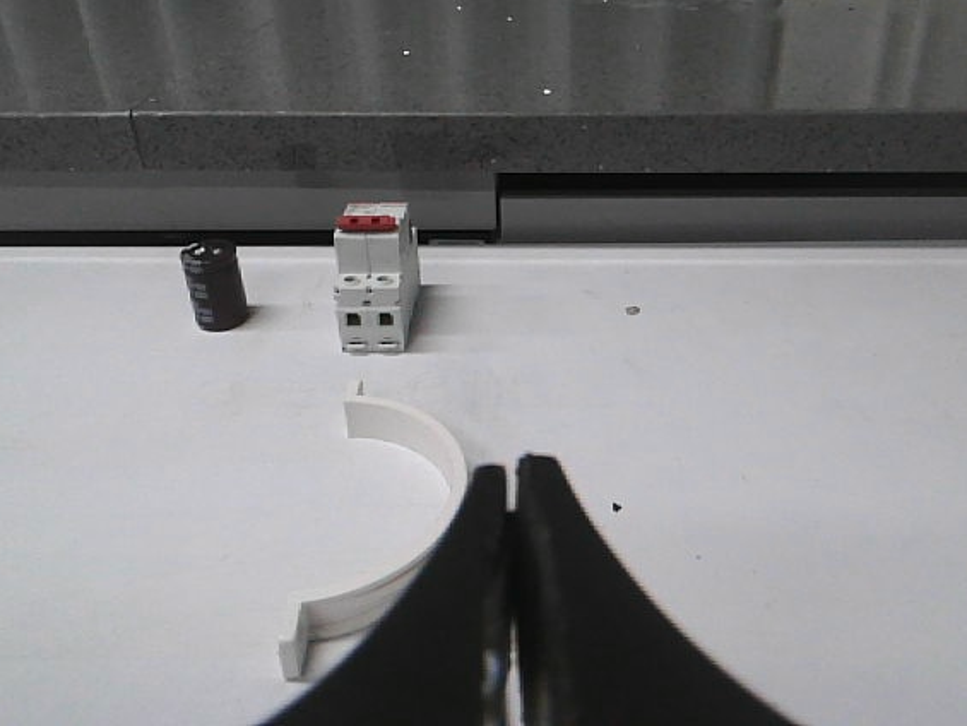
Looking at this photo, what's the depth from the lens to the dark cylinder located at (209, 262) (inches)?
18.5 in.
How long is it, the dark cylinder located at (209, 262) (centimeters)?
5.2 cm.
